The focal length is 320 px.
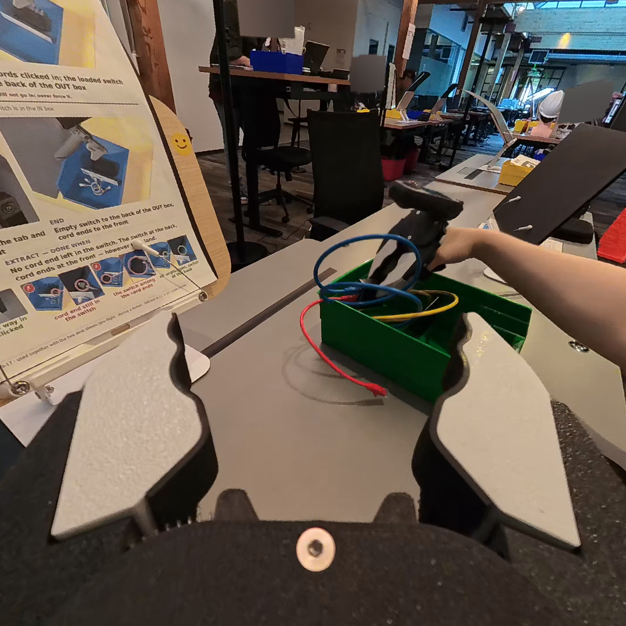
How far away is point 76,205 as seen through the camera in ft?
1.021

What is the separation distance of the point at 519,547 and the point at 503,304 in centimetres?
56.4

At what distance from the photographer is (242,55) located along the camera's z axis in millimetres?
2534

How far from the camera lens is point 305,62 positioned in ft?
8.107

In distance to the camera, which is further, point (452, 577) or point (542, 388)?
point (542, 388)

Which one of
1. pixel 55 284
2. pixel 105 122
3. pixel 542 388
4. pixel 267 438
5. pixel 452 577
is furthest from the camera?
pixel 267 438

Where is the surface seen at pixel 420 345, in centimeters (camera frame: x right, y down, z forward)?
(14.6, 4.5, 42.5)

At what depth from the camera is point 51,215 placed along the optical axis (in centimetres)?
29.7

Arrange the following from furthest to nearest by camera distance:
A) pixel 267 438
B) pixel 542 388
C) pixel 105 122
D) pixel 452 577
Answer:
pixel 267 438 → pixel 105 122 → pixel 542 388 → pixel 452 577

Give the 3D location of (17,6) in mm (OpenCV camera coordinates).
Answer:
(-247, -256, 285)

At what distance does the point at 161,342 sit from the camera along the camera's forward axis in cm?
10.1

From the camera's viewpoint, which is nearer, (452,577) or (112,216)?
(452,577)

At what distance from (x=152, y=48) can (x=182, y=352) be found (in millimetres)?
3171

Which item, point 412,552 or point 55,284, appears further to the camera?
point 55,284

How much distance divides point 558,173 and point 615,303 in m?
0.598

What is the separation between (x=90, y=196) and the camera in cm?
32.0

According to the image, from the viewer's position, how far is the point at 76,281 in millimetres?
312

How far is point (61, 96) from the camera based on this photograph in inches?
11.86

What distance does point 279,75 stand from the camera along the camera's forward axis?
2.063 metres

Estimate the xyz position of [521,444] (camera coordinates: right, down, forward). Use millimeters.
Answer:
(46, 29, 68)

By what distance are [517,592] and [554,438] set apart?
39mm

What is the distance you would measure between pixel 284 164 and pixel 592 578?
3050 millimetres

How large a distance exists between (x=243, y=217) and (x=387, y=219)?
2.169 m
